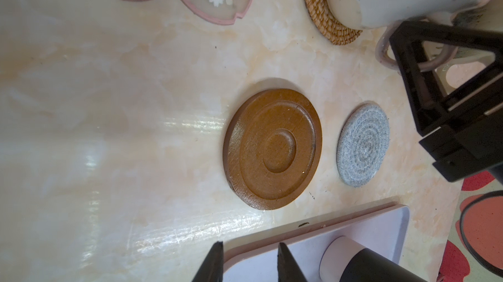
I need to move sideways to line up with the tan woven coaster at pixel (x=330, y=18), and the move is 8.1 cm to the right.
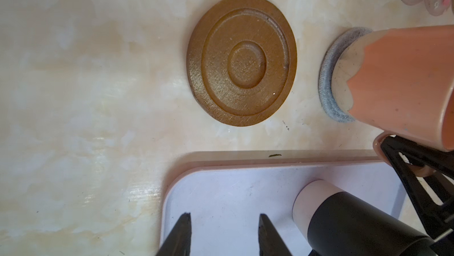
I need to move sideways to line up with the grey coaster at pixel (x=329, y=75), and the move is 12.2 cm to the right.
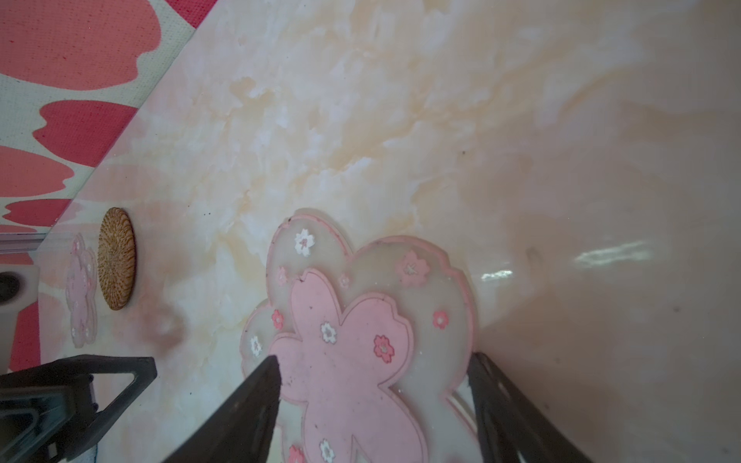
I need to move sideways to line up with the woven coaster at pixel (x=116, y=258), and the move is 28.4 cm to the left.
